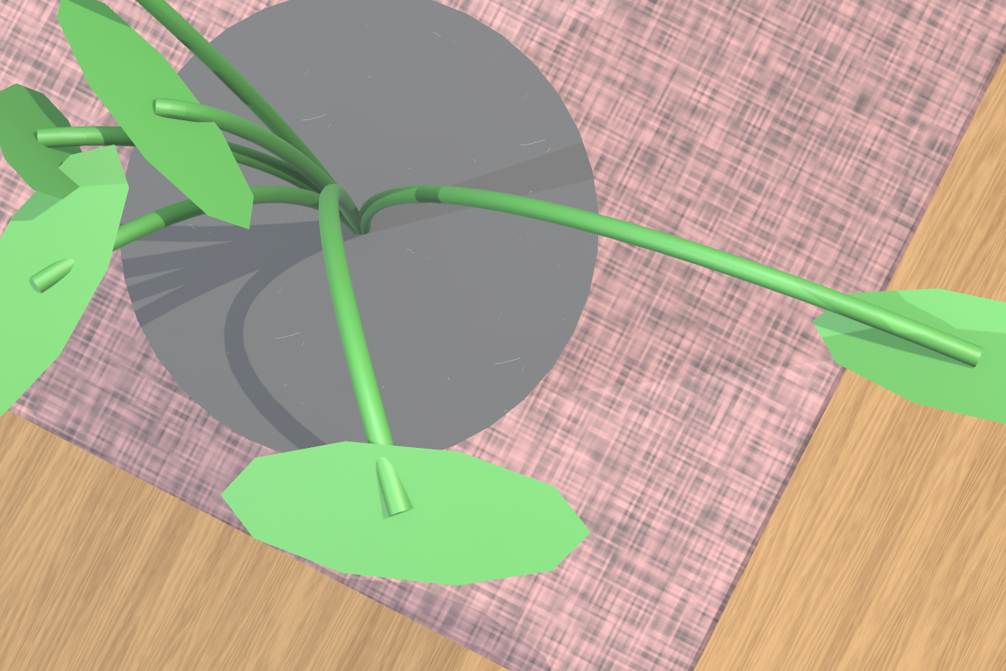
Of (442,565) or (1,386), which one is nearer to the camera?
(442,565)

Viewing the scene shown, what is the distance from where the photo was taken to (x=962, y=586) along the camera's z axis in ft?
4.58

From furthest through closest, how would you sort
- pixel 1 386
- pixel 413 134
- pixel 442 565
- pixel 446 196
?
pixel 413 134 > pixel 446 196 > pixel 1 386 > pixel 442 565

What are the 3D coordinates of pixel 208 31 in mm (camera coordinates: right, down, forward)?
(-96, -99, 805)

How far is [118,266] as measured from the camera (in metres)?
0.80

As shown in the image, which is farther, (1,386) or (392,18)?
(392,18)

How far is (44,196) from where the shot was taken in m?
0.49

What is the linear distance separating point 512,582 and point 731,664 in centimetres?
62.4

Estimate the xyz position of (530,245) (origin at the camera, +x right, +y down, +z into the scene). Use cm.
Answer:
(0.8, -2.5, 67.9)

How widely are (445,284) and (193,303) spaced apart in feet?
0.23

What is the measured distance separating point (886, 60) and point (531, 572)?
45.0 centimetres

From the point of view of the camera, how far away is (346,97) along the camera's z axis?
68.3cm

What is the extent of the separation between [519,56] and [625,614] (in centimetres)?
20.1

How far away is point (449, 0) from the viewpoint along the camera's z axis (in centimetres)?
80.6

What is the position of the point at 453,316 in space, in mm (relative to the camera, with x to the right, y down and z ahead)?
(-14, -5, 678)

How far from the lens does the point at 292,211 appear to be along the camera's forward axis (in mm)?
680

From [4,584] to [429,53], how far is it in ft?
2.60

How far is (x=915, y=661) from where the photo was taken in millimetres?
1393

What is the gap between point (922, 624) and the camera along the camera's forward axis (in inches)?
54.89

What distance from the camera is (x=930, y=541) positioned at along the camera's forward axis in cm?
139.8

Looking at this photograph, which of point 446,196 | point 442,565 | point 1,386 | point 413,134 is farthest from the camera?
point 413,134

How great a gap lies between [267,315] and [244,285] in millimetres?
10

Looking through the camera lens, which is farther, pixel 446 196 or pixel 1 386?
pixel 446 196
